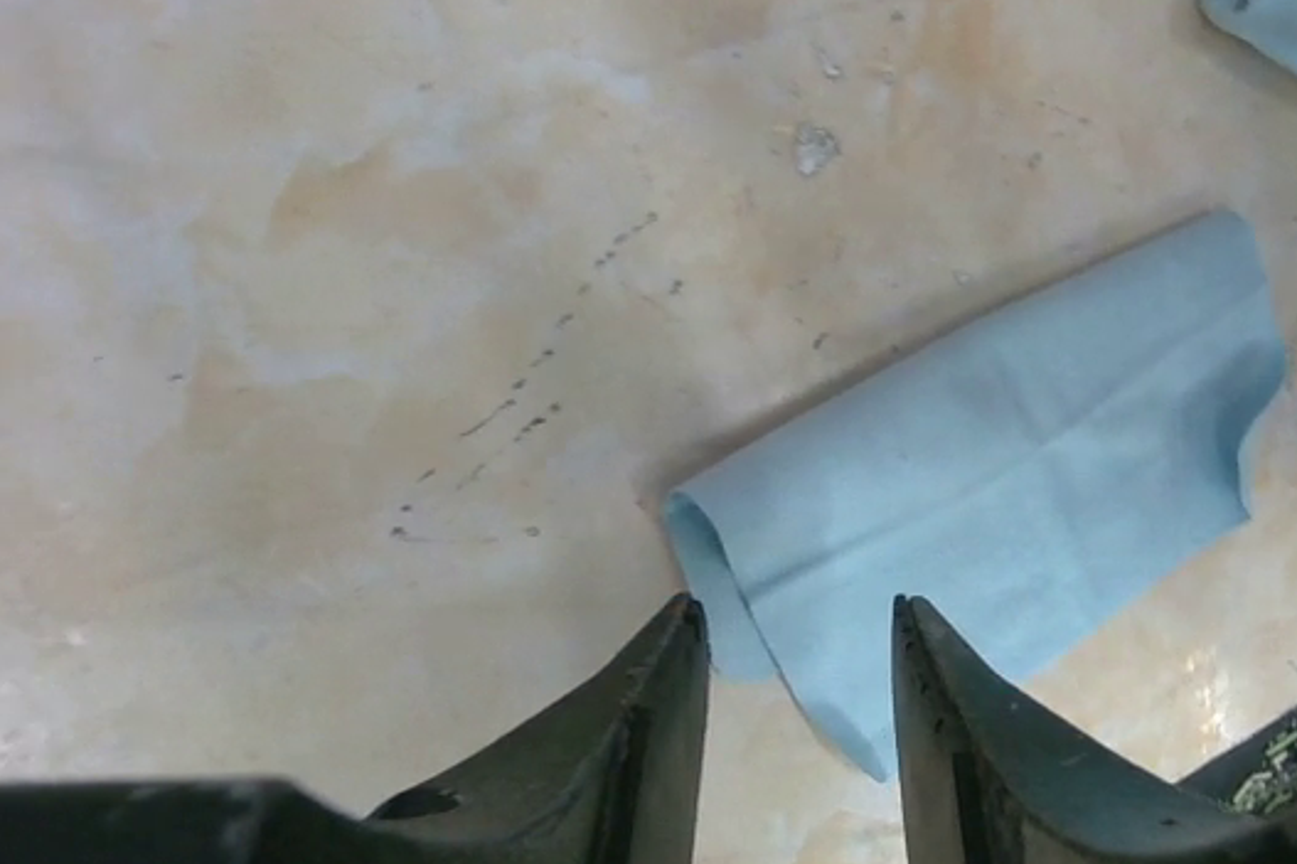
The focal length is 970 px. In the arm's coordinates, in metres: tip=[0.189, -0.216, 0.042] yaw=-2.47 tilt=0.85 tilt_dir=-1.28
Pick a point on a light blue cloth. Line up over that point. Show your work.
Light blue cloth: pixel (1020, 473)
Spot straight below the gripper: (740, 589)
Offset right in the image ≈ 0.061 m
Offset up in the image ≈ 0.019 m
Image right, in the arm's axes = (cos(yaw), sin(yaw)) = (cos(-2.47), sin(-2.47)) = (-0.783, -0.622)
Image up, in the arm's axes = (-sin(yaw), cos(yaw)) = (0.622, -0.783)
Move = offset right × image right + offset up × image up = 0.061 × (-0.783, -0.622) + 0.019 × (0.622, -0.783) = (-0.036, -0.053) m
New position = tip + move = (0.189, -0.216) + (-0.036, -0.053) = (0.153, -0.269) m
Distance to move = √((-0.036)² + (-0.053)²) = 0.064 m
Already lined up (within 0.02 m)? 0.064 ≥ 0.02, so no
